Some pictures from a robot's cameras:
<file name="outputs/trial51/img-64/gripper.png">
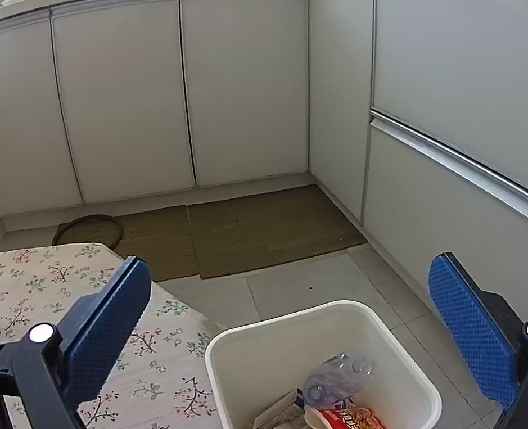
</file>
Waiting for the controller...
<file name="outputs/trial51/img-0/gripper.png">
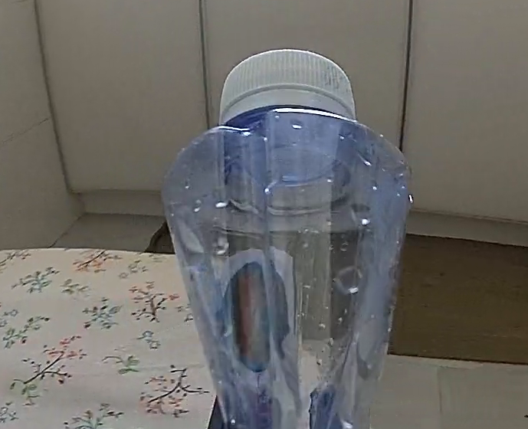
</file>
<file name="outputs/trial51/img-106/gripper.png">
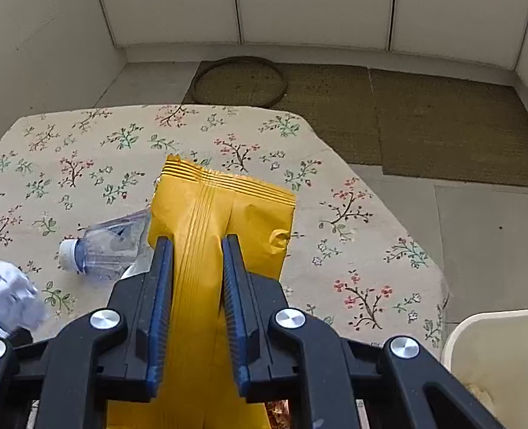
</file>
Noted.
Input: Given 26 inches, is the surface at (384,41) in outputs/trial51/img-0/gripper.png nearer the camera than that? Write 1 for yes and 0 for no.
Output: 0
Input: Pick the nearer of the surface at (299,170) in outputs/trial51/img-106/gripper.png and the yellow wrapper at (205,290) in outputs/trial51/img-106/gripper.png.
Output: The yellow wrapper at (205,290) in outputs/trial51/img-106/gripper.png.
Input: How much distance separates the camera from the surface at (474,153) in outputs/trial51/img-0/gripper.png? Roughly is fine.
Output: 35 inches.
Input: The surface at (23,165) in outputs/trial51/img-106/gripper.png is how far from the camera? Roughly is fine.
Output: 17 inches.
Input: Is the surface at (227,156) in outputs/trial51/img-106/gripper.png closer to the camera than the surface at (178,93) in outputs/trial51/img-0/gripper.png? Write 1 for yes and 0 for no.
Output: 1
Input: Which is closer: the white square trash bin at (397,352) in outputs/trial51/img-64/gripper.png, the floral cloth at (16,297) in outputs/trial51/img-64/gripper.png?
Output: The white square trash bin.
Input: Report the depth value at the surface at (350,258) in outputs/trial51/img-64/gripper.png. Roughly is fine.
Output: 37 inches.
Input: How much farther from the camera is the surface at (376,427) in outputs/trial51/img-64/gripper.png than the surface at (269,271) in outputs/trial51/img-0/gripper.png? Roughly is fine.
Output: 13 inches.
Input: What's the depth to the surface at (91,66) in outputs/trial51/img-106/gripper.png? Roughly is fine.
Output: 35 inches.
